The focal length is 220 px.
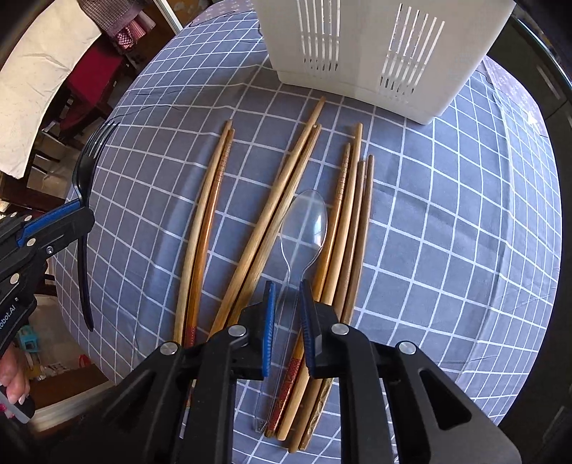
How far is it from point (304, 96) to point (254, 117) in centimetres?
4.4

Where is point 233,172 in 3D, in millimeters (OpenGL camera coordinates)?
(-36, 45, -148)

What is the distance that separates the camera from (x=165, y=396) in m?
0.04

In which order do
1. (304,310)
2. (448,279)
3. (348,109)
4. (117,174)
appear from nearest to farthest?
(304,310) < (448,279) < (348,109) < (117,174)

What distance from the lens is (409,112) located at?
0.13m

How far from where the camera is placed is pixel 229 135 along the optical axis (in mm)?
150

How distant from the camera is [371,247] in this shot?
0.13 metres

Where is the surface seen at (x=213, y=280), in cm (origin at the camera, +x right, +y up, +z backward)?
(-4.7, -3.0, -14.1)

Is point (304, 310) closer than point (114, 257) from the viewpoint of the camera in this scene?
Yes

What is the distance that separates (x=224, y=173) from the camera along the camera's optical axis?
149 mm

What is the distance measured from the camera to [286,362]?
0.420ft

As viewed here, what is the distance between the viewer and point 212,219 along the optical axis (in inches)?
5.69

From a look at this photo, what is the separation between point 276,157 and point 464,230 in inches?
5.83

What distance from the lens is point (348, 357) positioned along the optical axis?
6.3cm

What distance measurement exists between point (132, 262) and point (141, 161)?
0.302 feet

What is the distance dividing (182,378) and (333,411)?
0.12 metres

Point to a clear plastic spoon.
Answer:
(304, 221)

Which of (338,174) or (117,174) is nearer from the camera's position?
(338,174)
